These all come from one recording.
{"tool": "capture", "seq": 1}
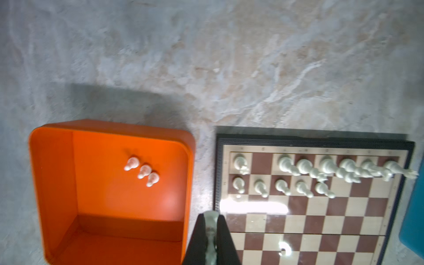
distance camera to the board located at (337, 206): 231 millimetres
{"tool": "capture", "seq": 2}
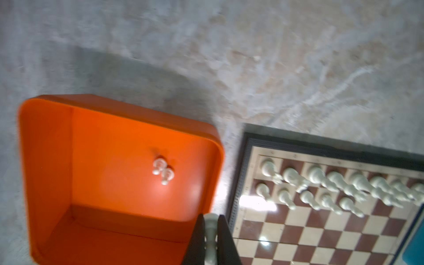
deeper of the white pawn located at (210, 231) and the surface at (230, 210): the surface at (230, 210)
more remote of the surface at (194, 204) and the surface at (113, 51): the surface at (194, 204)
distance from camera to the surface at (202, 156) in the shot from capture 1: 231 millimetres
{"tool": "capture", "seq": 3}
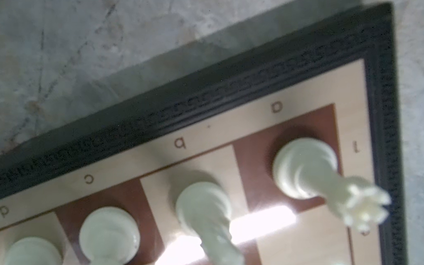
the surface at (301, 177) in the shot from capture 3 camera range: 91 millimetres
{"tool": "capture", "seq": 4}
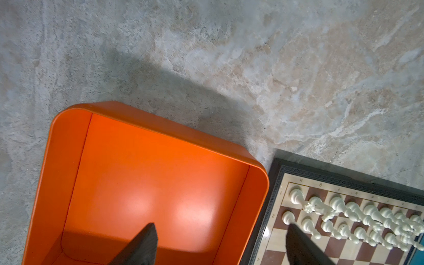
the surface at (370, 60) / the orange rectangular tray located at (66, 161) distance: 359 millimetres
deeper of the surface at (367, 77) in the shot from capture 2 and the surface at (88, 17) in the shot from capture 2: the surface at (367, 77) in the shot from capture 2
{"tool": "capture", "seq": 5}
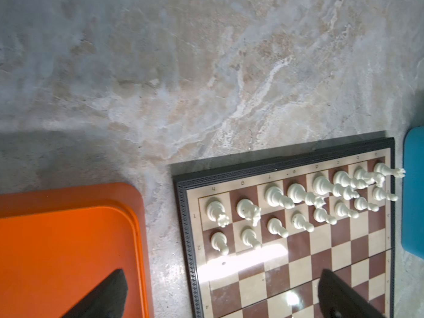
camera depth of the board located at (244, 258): 215 millimetres
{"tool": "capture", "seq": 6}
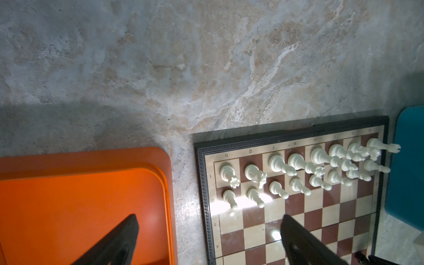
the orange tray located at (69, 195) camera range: 164 millimetres
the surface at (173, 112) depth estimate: 174 millimetres
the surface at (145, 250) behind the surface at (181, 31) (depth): 29 millimetres
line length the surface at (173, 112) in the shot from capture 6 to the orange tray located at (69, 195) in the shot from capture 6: 142 millimetres
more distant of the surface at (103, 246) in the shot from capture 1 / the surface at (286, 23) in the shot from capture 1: the surface at (103, 246) in the shot from capture 1
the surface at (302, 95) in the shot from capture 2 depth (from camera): 188 millimetres
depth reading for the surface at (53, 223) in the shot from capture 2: 183 millimetres
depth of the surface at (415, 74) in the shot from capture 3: 121 millimetres
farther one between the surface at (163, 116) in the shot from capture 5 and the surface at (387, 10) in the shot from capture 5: the surface at (387, 10) in the shot from capture 5
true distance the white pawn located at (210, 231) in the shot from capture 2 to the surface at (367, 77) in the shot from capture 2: 251 millimetres
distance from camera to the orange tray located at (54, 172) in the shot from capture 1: 198 millimetres
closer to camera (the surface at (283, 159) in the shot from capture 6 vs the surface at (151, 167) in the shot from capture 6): the surface at (151, 167) in the shot from capture 6
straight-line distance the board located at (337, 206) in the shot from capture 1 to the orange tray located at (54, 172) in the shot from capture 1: 411 millimetres
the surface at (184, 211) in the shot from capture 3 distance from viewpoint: 88 millimetres
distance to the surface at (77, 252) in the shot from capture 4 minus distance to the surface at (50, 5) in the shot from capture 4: 44 millimetres
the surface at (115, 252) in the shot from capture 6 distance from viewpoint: 71 millimetres
